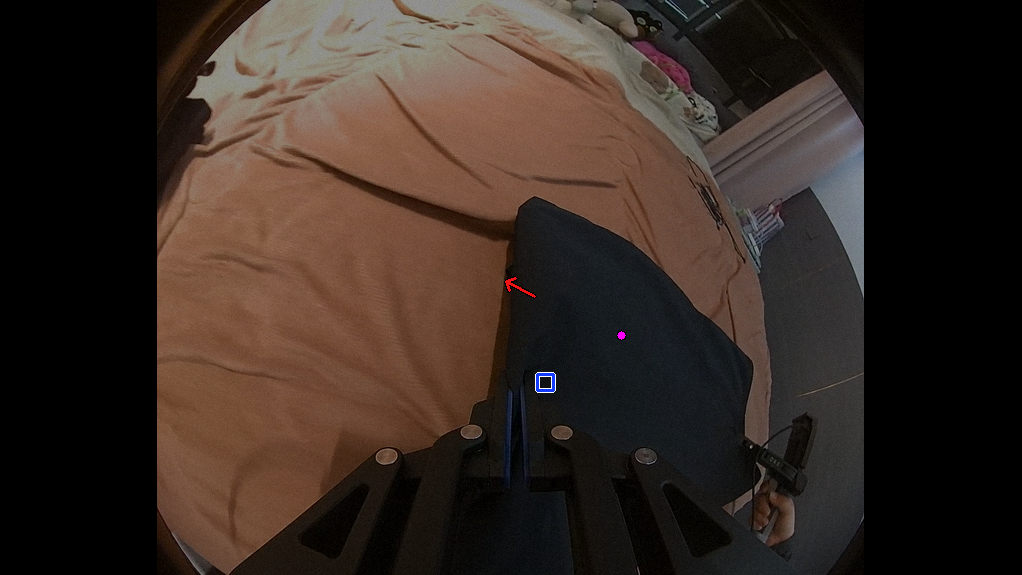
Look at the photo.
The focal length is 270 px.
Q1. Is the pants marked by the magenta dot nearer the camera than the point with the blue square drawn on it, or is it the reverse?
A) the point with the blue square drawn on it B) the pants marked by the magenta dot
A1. A

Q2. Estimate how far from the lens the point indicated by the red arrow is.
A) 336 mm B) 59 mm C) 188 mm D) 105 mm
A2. C

